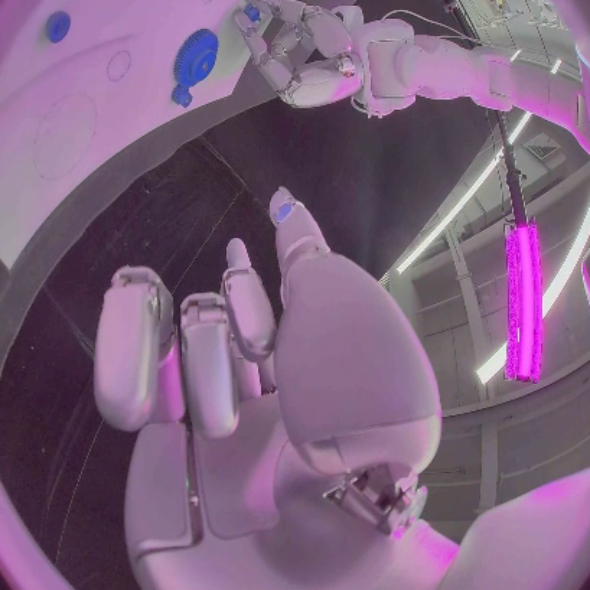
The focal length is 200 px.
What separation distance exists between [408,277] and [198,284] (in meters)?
2.968

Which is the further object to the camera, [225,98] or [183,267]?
[183,267]

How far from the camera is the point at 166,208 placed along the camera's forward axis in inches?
24.28

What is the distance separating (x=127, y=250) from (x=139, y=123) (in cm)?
55.9

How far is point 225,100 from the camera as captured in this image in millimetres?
281

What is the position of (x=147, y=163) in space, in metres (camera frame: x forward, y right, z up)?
(0.204, -0.212, 0.146)

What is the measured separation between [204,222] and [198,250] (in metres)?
0.099

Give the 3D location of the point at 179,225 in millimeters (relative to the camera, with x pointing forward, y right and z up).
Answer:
(663, -455, 212)

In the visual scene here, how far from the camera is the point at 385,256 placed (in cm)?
118.6

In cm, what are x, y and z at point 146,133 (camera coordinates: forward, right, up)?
(15.9, -18.0, 15.2)

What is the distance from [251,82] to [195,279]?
1.953ft

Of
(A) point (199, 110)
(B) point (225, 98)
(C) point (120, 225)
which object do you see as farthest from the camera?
(C) point (120, 225)

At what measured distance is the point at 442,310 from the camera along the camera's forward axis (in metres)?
2.397

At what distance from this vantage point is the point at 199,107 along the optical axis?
22.8cm

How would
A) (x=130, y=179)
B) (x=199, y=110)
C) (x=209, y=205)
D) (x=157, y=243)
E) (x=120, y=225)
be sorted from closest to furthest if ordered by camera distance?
(x=130, y=179) < (x=199, y=110) < (x=120, y=225) < (x=157, y=243) < (x=209, y=205)

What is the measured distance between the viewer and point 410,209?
3.135 ft

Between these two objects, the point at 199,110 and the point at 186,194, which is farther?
the point at 186,194

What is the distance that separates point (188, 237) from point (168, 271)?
0.454 ft

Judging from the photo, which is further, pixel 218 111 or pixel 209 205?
pixel 209 205

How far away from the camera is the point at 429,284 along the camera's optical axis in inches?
105.42

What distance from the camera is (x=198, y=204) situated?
71.7 centimetres

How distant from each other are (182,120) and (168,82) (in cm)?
8.8

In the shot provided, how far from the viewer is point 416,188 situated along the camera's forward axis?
859 mm
